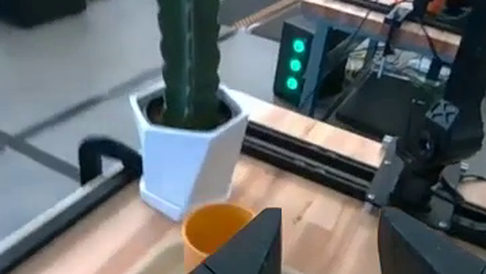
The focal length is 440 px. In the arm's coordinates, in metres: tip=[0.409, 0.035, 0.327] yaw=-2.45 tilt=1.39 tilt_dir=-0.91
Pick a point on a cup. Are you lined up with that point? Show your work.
Cup: at (215, 231)
Where the gripper would land, going straight down: below the image
Offset right in the image: about -0.053 m
Offset up in the image: about 0.270 m
Image right, in the arm's axes = (cos(yaw), sin(yaw)) = (cos(-2.45), sin(-2.45)) = (-0.770, -0.638)
Image up, in the arm's axes = (-sin(yaw), cos(yaw)) = (0.638, -0.770)
Move = offset right * image right + offset up * image up = -0.053 * (-0.770, -0.638) + 0.270 * (0.638, -0.770) = (0.213, -0.174) m
Goal = tip + move = (0.409, 0.035) + (0.213, -0.174) = (0.622, -0.139) m
Distance to move = sqrt(0.213^2 + (-0.174)^2) = 0.275 m
Lined up (within 0.02 m)? 0.275 >= 0.02, so no
